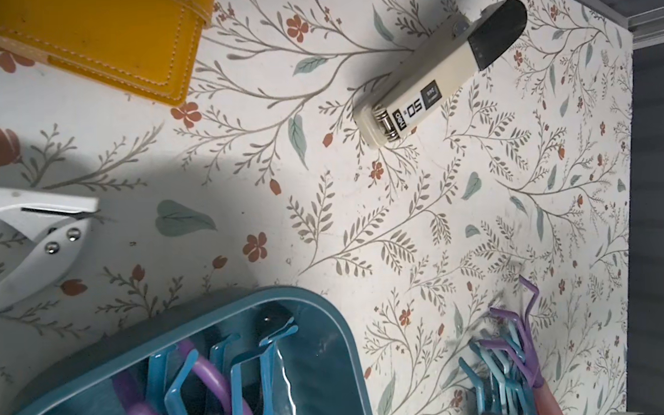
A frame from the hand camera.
Depth of pixel column 164, row 263 from the viewer?
[1] 299 mm
[2] 209 mm
[3] 610 mm
[4] 427 mm
[2] 209 mm
Tell me the distance from the viewpoint to pixel column 663, row 268.
[1] 961 mm
[2] 582 mm
[2] 582 mm
Along the camera's viewing axis, how much farther is pixel column 291, row 232 than pixel column 129, row 120?
[1] 53 mm
[2] 31 mm
[3] 19 mm
[4] 89 mm
[1] 53 mm
Check which of pixel column 564, row 274 and pixel column 202, row 62 is farther from the camera.
[1] pixel column 564, row 274
[2] pixel column 202, row 62
[1] pixel column 564, row 274
